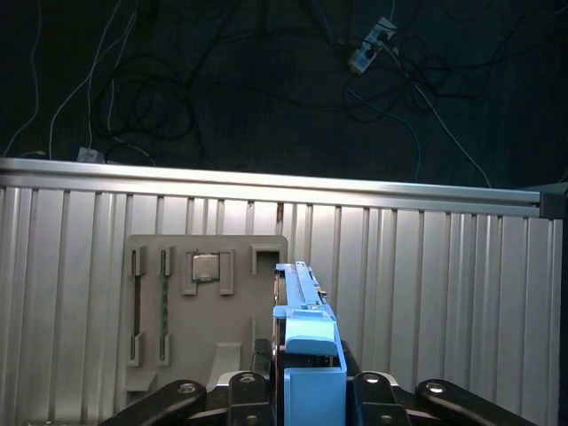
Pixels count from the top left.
Input: what is distance of the grey tray seen at 234,328 to the camera
Output: 456 millimeters
Input: What's the depth to the disk seen at 299,296?
Output: 154 millimeters
Input: In this image, which is closer: point 516,158 or the ribbed table seen at 444,293?
Output: the ribbed table seen at 444,293
Input: Find the difference in distance from the camera, point 308,52 versus point 47,170.
Output: 873 millimeters
Input: Can you see whether the floor seen at 221,70 or the processor chip seen at 204,266 is farther from the camera?
Output: the floor
Input: Distance of point 444,156 from the lens?
Output: 1365 millimeters
